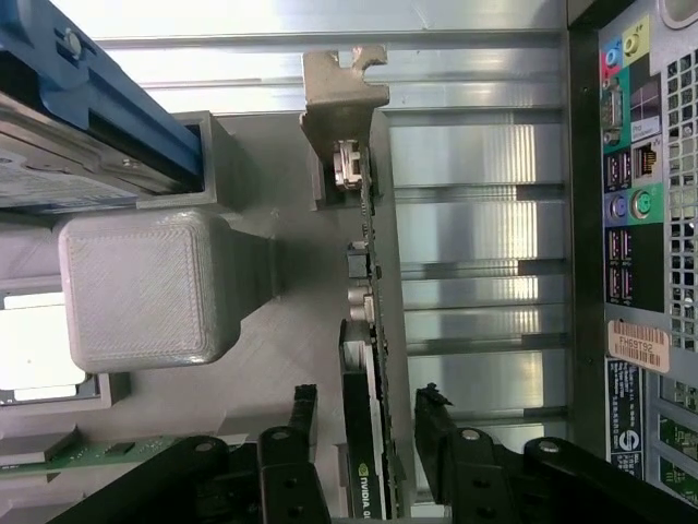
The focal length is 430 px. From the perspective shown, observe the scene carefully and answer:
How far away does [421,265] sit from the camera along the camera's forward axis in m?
0.22

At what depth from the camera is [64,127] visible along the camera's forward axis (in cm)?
9.3

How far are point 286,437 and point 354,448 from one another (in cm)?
5.0

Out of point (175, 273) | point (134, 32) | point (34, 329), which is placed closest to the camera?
point (175, 273)

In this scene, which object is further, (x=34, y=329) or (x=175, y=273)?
(x=34, y=329)

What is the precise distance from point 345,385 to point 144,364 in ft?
0.26

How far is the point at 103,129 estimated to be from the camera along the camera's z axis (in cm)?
10.4

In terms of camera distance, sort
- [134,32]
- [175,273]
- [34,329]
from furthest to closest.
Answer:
1. [134,32]
2. [34,329]
3. [175,273]

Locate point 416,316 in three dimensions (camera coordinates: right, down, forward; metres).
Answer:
(0.036, 0.026, 0.225)

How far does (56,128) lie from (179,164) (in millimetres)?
60

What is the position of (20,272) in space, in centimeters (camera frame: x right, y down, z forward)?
(-16.1, 0.3, 20.8)

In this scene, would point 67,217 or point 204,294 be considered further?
point 67,217

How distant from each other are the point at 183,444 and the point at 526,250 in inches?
7.47

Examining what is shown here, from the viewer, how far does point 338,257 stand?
21.8 centimetres

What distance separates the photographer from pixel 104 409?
0.701 feet

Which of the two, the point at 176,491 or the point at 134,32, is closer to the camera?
the point at 176,491

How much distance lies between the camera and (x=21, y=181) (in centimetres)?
13.6

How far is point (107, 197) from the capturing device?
17.4 cm

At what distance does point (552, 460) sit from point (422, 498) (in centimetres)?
16.0

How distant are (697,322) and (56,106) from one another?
0.684 ft

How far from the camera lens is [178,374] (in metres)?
0.21

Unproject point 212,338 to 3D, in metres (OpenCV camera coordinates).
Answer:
(-0.024, 0.013, 0.076)

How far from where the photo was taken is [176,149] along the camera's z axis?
14.9cm
